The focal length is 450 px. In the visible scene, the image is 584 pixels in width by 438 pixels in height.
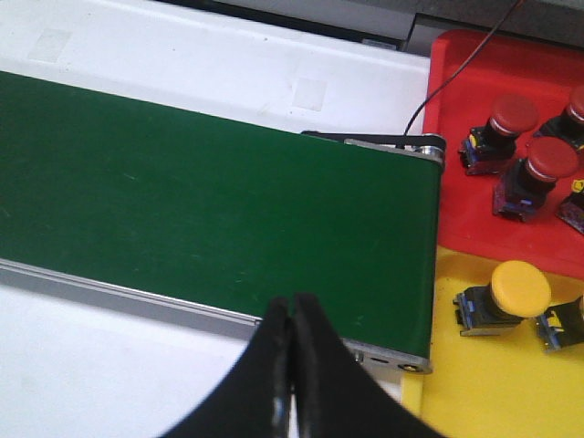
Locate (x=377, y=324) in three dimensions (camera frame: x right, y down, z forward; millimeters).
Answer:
(56, 74, 286)

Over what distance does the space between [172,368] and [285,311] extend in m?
0.264

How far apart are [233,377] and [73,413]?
0.300 m

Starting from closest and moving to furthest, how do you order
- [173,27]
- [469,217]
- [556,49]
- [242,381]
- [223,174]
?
[242,381]
[223,174]
[469,217]
[556,49]
[173,27]

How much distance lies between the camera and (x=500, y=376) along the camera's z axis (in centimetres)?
34.1

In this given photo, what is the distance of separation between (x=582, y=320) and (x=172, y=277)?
28.2 cm

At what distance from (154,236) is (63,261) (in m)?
0.059

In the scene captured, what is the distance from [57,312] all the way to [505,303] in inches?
12.69

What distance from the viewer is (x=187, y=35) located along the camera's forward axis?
1.635 ft

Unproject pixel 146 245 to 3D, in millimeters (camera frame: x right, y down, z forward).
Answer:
(-96, 25, 303)

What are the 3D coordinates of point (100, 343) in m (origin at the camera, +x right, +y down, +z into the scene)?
(-0.141, 0.101, 0.339)

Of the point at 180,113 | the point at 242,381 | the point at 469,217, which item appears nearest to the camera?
the point at 242,381

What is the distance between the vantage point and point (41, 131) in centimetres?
34.2

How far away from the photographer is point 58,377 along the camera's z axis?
12.87 inches

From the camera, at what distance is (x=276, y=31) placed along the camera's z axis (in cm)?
50.7

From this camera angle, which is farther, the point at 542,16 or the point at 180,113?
the point at 542,16

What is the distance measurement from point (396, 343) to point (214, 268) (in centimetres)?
12.5

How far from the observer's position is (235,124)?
13.96 inches

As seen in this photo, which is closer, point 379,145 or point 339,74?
point 379,145

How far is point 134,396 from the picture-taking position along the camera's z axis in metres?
0.324

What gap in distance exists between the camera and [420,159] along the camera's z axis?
0.348 m

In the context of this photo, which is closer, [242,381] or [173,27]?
[242,381]

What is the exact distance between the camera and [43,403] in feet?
1.044
